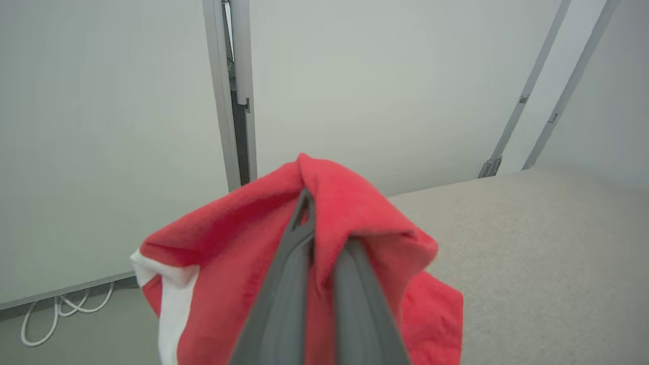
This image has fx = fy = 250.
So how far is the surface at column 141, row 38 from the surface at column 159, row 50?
Straight line: 30 mm.
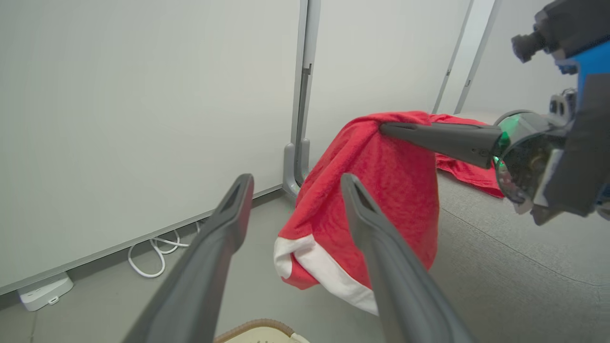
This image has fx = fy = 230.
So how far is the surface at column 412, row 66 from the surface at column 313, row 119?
Straight line: 619 mm.
